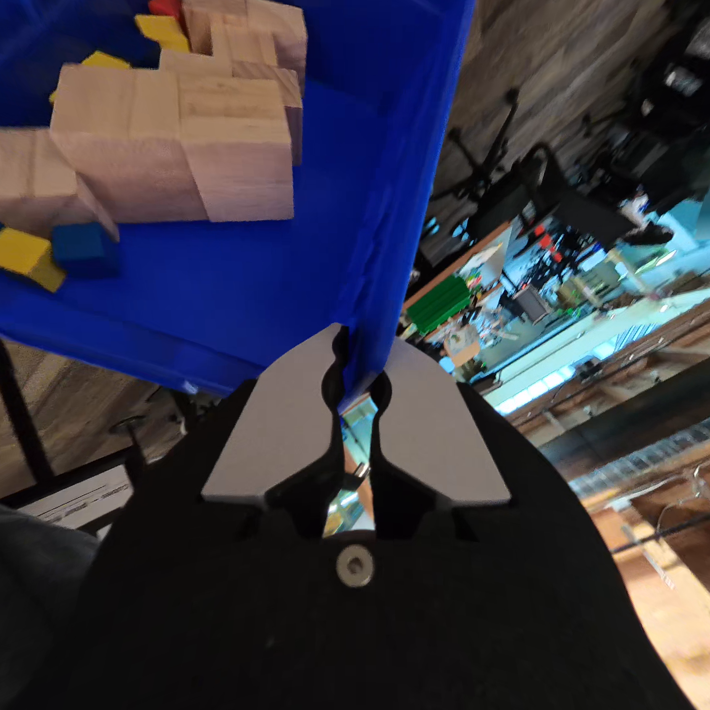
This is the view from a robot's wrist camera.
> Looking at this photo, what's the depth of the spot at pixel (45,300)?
14.6 cm
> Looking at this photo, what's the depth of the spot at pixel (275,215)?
19.1 cm
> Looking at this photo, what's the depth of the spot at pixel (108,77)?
14.5 cm
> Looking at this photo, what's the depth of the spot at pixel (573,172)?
348.2 cm
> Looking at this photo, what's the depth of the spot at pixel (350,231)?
21.0 cm
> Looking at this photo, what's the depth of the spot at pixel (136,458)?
57.9 cm
